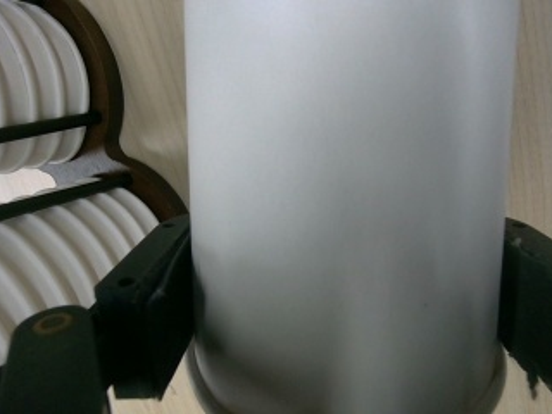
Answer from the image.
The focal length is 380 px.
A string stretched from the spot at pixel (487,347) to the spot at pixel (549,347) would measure 0.010 meters.
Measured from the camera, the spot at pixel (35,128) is 0.183 meters away.
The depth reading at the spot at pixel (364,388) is 0.057 meters.
